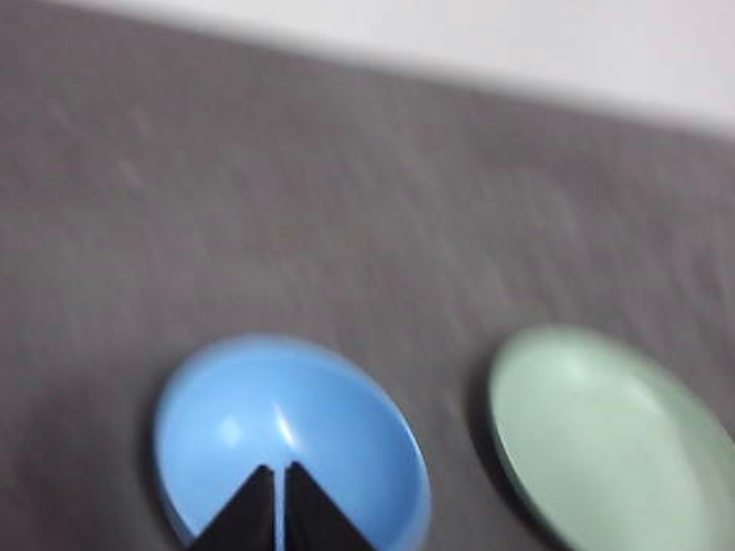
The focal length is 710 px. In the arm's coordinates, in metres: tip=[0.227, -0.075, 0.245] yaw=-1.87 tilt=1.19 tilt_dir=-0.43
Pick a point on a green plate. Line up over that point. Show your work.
Green plate: pixel (613, 454)
Spot straight below the gripper: below the image
Error right in the image ~ 0.303 m
Error up in the image ~ 0.218 m
Image right, in the arm's axes = (cos(yaw), sin(yaw)) = (cos(-1.87), sin(-1.87)) = (-0.295, -0.956)
Image up, in the arm's axes = (-sin(yaw), cos(yaw)) = (0.956, -0.295)
Move = error right * image right + error up * image up = 0.303 * (-0.295, -0.956) + 0.218 * (0.956, -0.295) = (0.119, -0.354) m
Target = tip + move = (0.227, -0.075) + (0.119, -0.354) = (0.346, -0.429) m
Distance to move = sqrt(0.119**2 + (-0.354)**2) = 0.373 m
Lined up before the move (within 0.02 m)? 0.373 >= 0.02, so no
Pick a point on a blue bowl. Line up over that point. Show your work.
Blue bowl: pixel (249, 403)
Spot straight below the gripper: below the image
Error right in the image ~ 0.042 m
Error up in the image ~ 0.182 m
Image right, in the arm's axes = (cos(yaw), sin(yaw)) = (cos(-1.87), sin(-1.87)) = (-0.295, -0.956)
Image up, in the arm's axes = (-sin(yaw), cos(yaw)) = (0.956, -0.295)
Move = error right * image right + error up * image up = 0.042 * (-0.295, -0.956) + 0.182 * (0.956, -0.295) = (0.162, -0.094) m
Target = tip + move = (0.227, -0.075) + (0.162, -0.094) = (0.389, -0.169) m
Distance to move = sqrt(0.162**2 + (-0.094)**2) = 0.187 m
Lined up before the move (within 0.02 m)? 0.187 >= 0.02, so no
